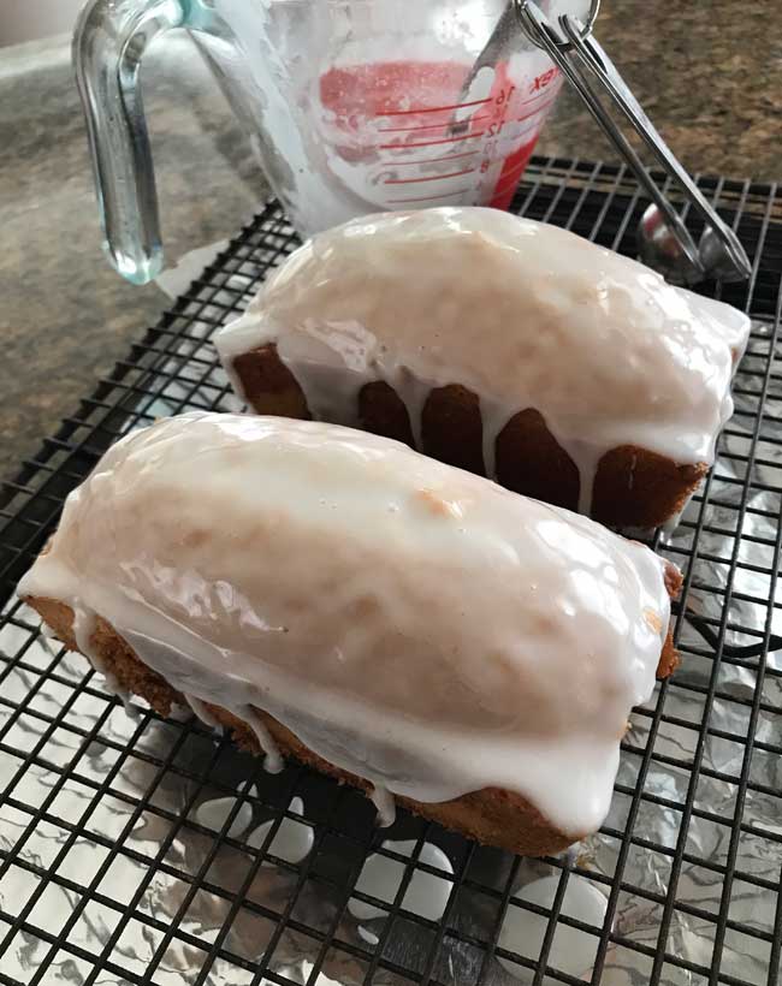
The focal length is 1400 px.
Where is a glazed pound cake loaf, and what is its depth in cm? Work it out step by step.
Pixel: (366, 616)
Endpoints: (63, 515), (631, 707)
Apparent size = √((631 − 63)² + (707 − 515)²) = 600 px
Actual size ≈ 14.0 cm
Distance = focal length × actual size / apparent size = 1400 × 14.0 / 600 = 32.7 cm
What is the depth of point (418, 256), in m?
0.398
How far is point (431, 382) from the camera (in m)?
0.400
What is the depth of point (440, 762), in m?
0.317
